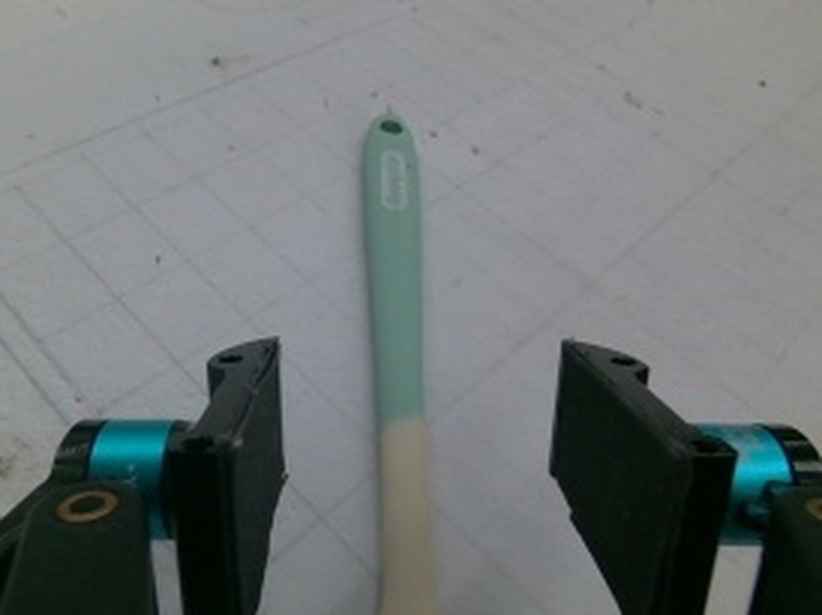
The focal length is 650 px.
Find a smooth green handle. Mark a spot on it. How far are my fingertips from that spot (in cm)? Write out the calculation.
Where the fingertips would meet: at (412, 403), depth ≈ 11.4 cm
Smooth green handle: at (391, 157), depth ≈ 19.1 cm
Ahead = object depth - fingertip depth = 19.1 - 11.4 = 7.7 cm
Right of the fingertips ≈ 0.0 cm
Down from the fingertips ≈ -6.7 cm
Total distance = √(ahead² + right² + down²) = √(7.7² + 0.0² + (-6.7)²) = 10.2 cm
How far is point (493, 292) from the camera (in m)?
0.171
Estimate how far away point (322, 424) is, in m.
0.142
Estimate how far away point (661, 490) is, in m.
0.073
